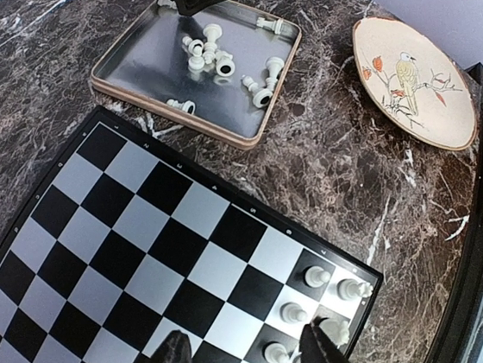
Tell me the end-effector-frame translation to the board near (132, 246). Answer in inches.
left: 3.1 inches, down: 1.3 inches and forward: 3.9 inches
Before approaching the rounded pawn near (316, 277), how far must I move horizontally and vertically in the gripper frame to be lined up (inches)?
right: 2.0 inches and down: 2.0 inches
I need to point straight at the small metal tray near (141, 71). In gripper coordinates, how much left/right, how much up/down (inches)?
left: 3.8 inches and up: 3.2 inches
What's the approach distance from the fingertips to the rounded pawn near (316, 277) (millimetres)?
92 millimetres
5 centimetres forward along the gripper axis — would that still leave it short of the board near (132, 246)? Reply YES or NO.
YES
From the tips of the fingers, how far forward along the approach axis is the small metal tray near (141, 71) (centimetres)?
22.0 centimetres
